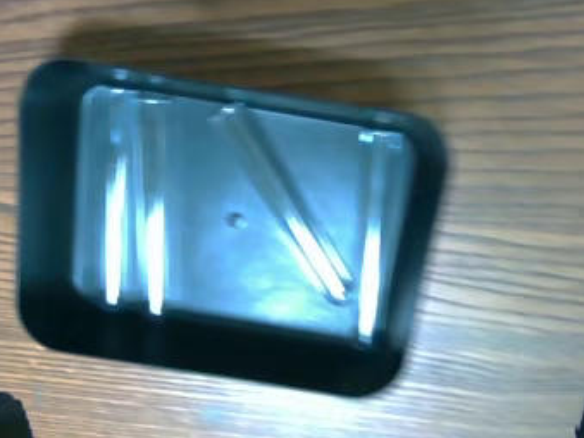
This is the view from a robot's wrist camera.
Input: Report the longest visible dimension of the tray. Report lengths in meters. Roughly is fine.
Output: 0.19
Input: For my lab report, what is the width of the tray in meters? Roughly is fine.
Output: 0.14
